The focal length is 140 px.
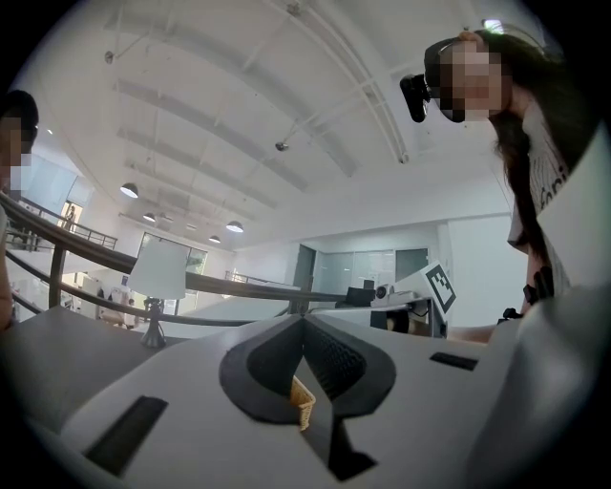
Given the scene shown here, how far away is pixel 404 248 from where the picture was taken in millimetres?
3335

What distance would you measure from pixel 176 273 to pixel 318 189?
3.455 m

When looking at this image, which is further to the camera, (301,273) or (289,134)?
(301,273)

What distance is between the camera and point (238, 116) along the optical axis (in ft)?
6.328

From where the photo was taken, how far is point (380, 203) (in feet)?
7.619

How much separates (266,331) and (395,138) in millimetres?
2756

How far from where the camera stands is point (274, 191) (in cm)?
393.0

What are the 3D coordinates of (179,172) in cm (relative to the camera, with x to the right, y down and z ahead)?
(-364.2, -211.5, 315.4)

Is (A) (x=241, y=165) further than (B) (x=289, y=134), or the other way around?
(A) (x=241, y=165)

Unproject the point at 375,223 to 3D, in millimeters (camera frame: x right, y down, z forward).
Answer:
(1219, -358, 2303)

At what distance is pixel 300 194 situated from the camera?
3856 mm

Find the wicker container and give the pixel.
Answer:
[302, 402]

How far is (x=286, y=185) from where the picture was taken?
3.621m

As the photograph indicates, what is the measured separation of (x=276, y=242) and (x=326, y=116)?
3.231m

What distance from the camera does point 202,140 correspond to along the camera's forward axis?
7.869 ft

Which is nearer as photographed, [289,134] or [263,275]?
[289,134]

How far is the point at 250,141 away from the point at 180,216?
182.90 inches

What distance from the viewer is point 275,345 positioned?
0.072 metres
